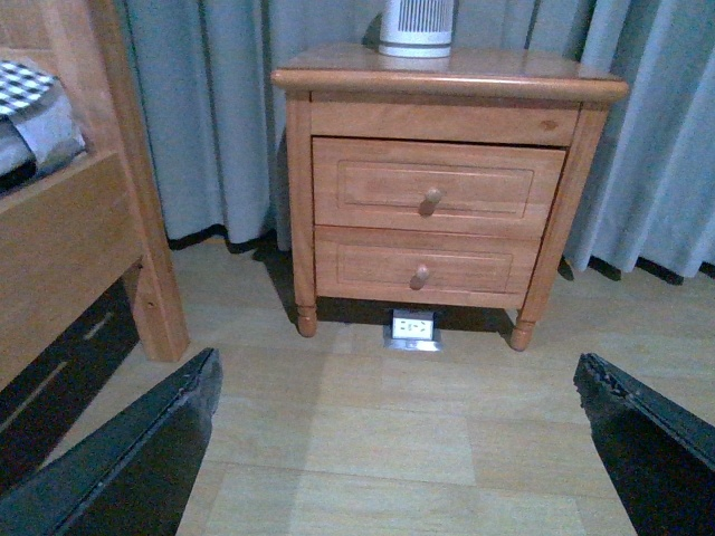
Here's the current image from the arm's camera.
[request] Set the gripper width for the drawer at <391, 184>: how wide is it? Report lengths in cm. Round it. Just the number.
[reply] 14
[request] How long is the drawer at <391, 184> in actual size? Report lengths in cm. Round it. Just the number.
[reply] 36
